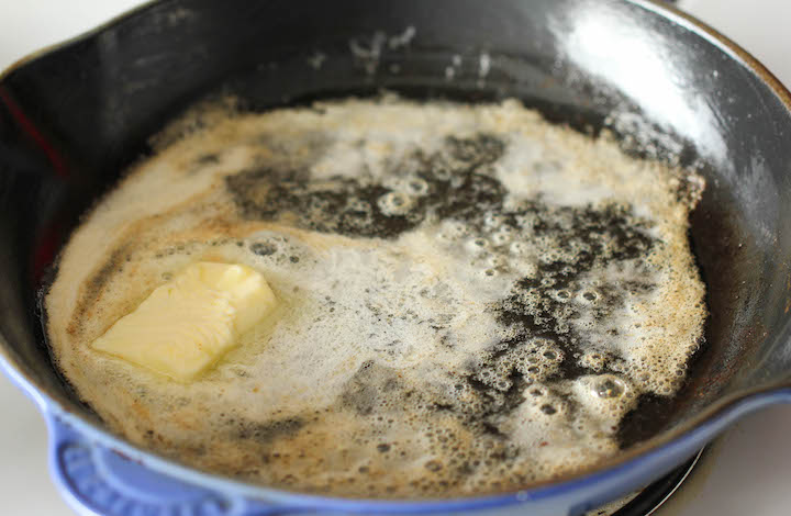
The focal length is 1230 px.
The butter pat vs pixel (x=321, y=215): is the first one farther from the camera? Answer in JSON.
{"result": false}

Pixel (x=385, y=217) vs pixel (x=409, y=402): is the first one farther from the camera? Answer in JSON.
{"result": true}

camera to pixel (x=721, y=265) distance pls
Measure in inches. Answer in JSON.
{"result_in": 16.0}

